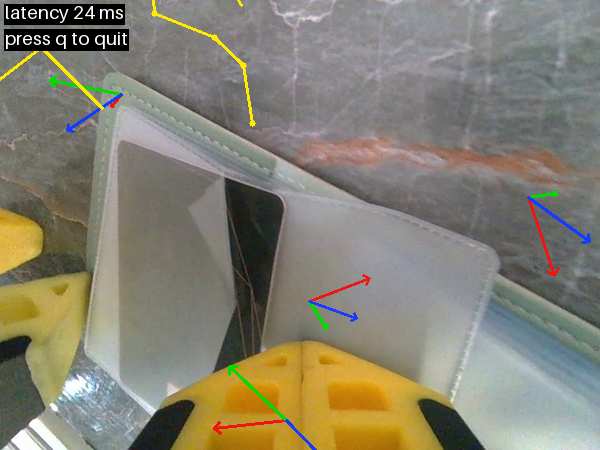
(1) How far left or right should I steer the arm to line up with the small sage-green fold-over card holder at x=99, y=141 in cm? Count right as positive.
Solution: -6.5
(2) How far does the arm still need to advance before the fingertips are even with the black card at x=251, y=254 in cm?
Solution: 1.5
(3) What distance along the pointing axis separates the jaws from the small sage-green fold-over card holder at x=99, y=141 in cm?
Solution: 4.6
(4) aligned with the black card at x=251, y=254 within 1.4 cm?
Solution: No
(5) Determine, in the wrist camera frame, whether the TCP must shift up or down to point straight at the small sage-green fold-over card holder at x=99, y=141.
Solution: up
